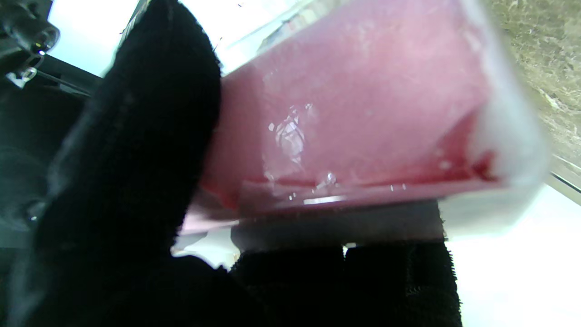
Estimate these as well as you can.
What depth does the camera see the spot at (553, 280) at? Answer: Relative to the camera, the spot at (553, 280) sits at a depth of 38.3 cm.
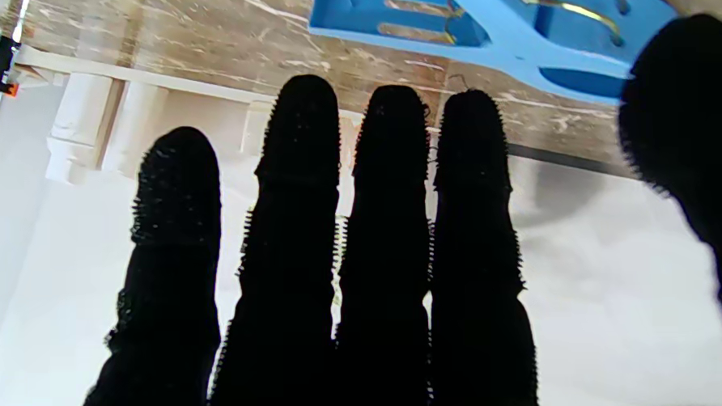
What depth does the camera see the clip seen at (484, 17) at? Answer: Relative to the camera, the clip seen at (484, 17) sits at a depth of 13.6 cm.
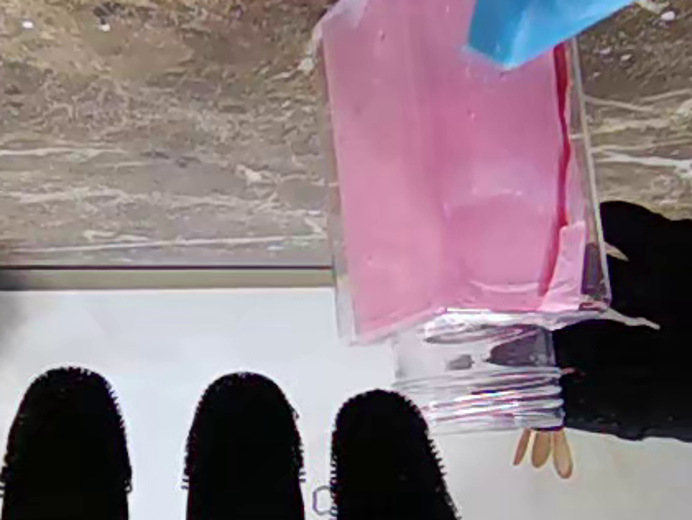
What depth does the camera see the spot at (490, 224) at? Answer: Relative to the camera, the spot at (490, 224) sits at a depth of 24.3 cm.
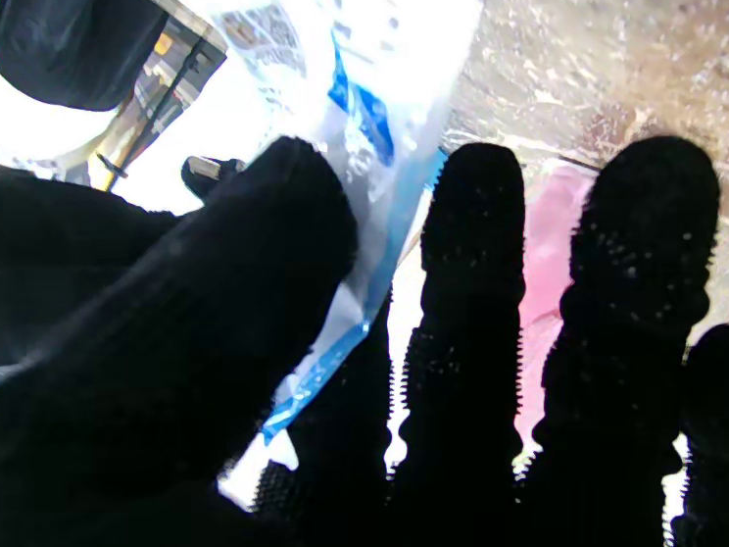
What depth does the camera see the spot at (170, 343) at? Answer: Relative to the camera, the spot at (170, 343) sits at a depth of 6.4 cm.
